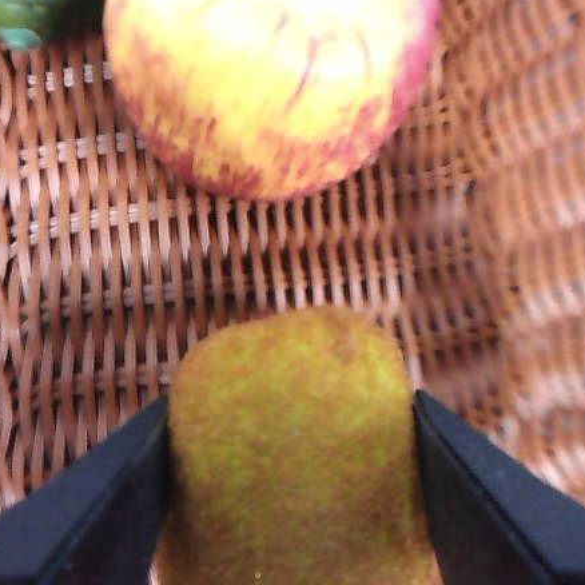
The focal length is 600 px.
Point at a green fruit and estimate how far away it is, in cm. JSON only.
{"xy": [298, 488], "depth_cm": 10.0}
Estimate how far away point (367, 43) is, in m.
0.111
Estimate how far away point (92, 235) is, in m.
0.164
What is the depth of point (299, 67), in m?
0.109
